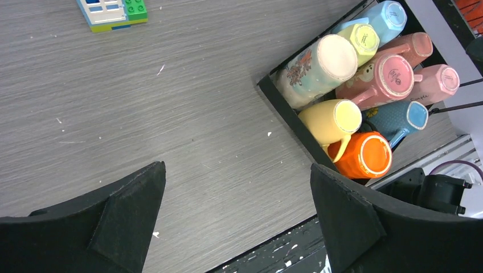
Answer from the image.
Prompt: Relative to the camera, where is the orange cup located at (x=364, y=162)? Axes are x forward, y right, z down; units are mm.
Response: (427, 215, 42)

